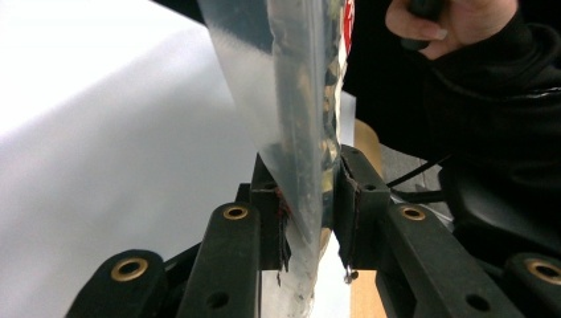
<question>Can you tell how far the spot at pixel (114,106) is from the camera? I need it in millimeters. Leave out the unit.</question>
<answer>202</answer>
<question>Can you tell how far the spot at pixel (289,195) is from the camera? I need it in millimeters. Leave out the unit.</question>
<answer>79</answer>
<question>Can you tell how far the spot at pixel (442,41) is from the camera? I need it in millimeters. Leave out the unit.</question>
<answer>244</answer>
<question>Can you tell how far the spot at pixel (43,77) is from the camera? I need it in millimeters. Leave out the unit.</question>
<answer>195</answer>
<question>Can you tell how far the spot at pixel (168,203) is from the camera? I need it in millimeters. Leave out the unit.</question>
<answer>171</answer>
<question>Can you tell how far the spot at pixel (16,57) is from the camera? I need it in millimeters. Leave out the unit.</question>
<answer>197</answer>
